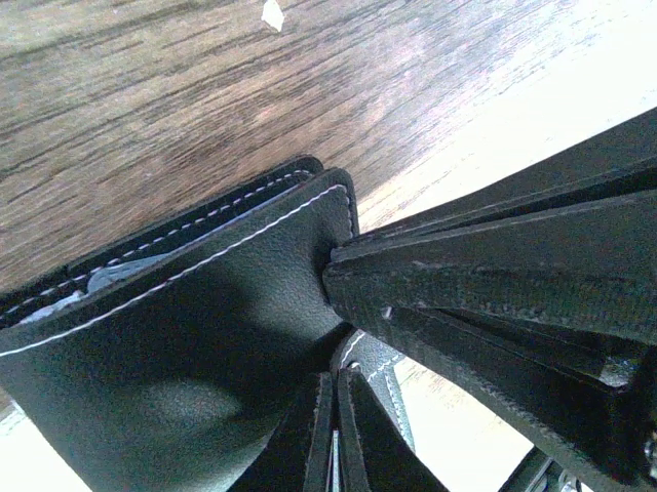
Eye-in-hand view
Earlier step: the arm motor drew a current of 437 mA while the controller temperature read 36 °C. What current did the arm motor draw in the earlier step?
437 mA

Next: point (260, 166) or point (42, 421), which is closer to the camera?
point (42, 421)

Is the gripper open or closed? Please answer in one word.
Closed

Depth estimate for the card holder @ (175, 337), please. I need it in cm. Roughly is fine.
7

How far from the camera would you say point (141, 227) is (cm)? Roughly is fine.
8

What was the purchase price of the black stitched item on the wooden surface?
The purchase price cannot be determined from the photo.

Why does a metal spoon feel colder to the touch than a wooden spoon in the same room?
Metal conducts heat away from the hand faster than wood does.

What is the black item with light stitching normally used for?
It appears to be a wallet, which is normally used for carrying cards and money.

